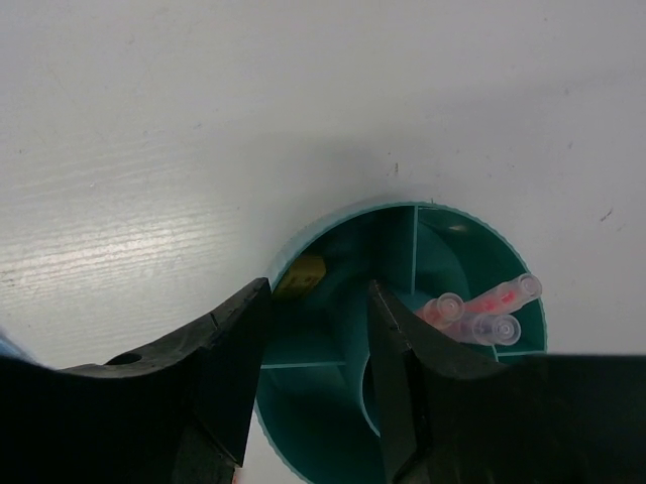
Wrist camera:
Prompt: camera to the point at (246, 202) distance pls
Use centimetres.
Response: 25.9 centimetres

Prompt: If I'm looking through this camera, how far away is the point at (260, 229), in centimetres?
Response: 26.2 centimetres

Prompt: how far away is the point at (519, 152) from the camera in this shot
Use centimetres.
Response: 29.5 centimetres

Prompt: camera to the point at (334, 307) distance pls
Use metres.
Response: 0.244 metres

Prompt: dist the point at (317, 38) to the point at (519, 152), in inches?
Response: 6.6 inches

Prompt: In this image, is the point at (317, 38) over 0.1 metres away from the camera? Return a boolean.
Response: True

